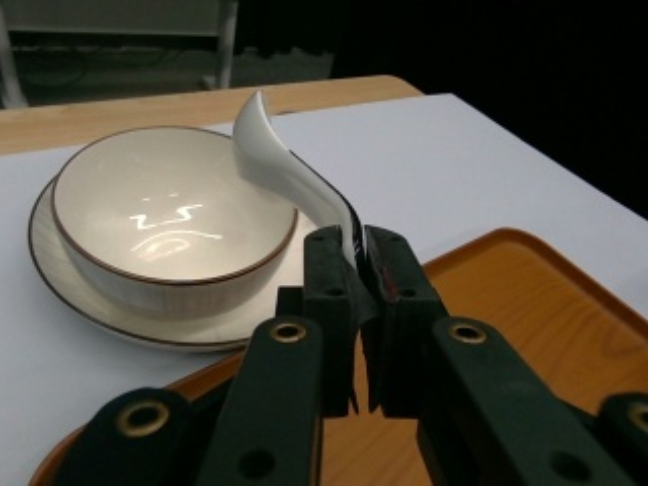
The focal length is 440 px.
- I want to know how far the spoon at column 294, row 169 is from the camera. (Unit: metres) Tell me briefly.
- I'd estimate 0.142 meters.
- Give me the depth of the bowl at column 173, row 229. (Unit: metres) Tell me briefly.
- Depth: 0.259 meters.
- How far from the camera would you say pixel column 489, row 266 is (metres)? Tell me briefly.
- I'd estimate 0.346 meters.
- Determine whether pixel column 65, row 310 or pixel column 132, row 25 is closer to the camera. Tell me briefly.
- Pixel column 65, row 310, it seems.
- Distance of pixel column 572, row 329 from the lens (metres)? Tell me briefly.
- I'd estimate 0.320 meters.
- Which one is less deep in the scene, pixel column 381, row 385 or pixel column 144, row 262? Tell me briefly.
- Pixel column 381, row 385 is closer to the camera.
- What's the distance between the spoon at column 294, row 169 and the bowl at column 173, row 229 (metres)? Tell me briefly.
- Around 0.142 meters.
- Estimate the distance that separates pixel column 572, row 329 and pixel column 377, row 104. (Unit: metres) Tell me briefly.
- It comes to 0.328 meters.
